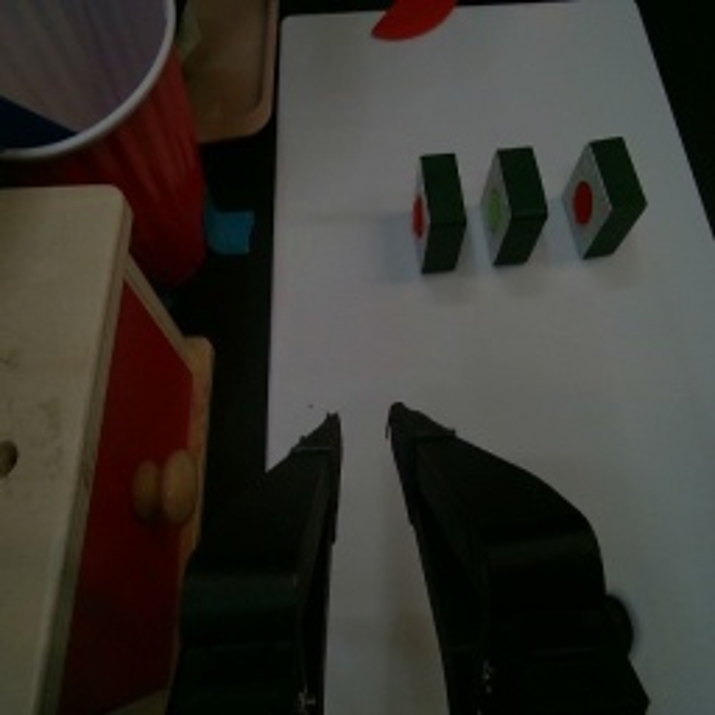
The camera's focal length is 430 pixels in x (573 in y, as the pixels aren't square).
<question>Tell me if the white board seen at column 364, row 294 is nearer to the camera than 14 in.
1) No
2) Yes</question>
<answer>2</answer>
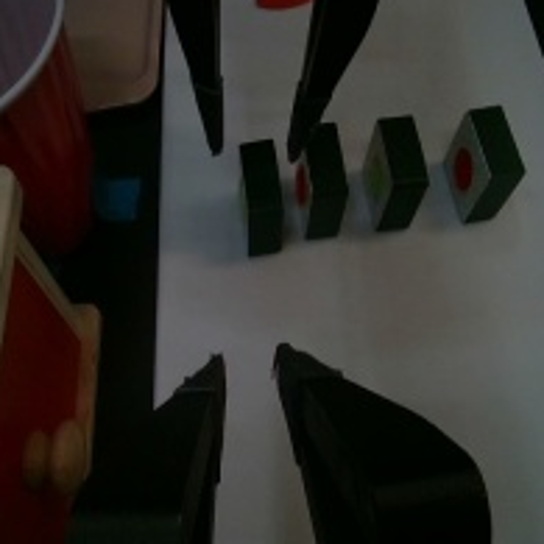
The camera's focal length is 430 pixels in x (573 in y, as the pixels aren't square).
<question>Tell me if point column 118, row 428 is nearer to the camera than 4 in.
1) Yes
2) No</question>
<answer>2</answer>
